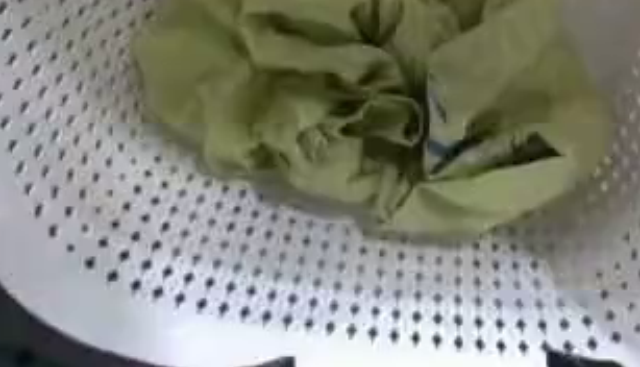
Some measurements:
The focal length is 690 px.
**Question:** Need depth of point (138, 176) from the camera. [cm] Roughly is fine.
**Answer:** 49 cm

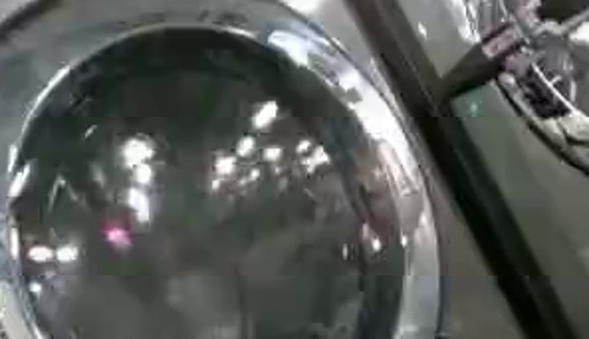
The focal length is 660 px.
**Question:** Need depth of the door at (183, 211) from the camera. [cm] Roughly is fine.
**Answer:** 69 cm

